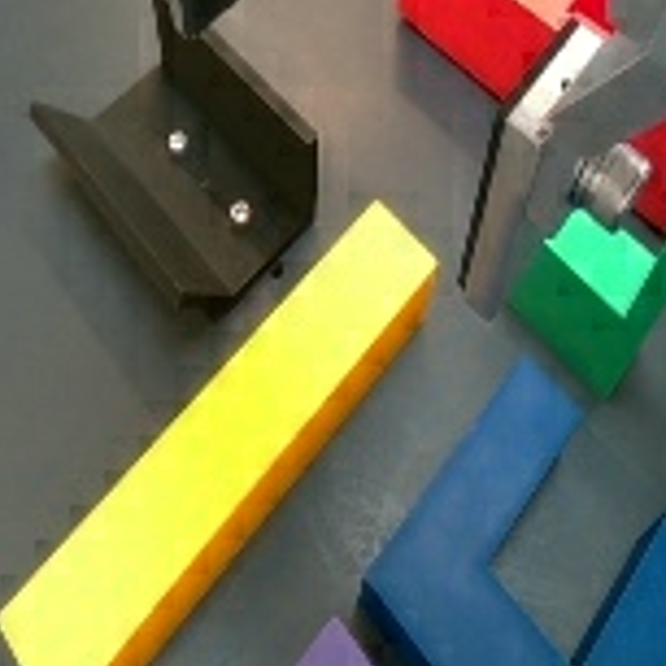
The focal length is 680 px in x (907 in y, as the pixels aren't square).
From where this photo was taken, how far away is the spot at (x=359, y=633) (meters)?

0.278

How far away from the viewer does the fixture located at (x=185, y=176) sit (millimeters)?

353

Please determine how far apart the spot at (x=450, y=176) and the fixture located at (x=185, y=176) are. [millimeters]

142

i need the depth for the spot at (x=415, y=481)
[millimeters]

303

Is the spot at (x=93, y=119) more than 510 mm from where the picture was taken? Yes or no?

no

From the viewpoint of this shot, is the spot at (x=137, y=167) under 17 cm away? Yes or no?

no

